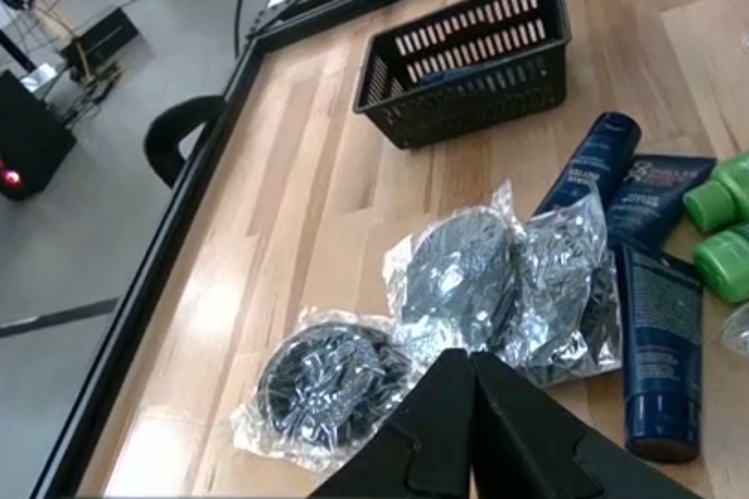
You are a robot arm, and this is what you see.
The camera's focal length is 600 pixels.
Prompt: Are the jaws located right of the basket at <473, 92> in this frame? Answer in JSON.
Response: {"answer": false}

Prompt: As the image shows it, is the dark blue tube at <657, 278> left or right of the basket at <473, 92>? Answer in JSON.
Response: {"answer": "right"}

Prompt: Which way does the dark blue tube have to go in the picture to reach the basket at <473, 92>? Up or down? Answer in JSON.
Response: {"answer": "up"}

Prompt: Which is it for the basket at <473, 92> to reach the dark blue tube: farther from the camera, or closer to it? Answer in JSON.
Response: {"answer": "closer"}

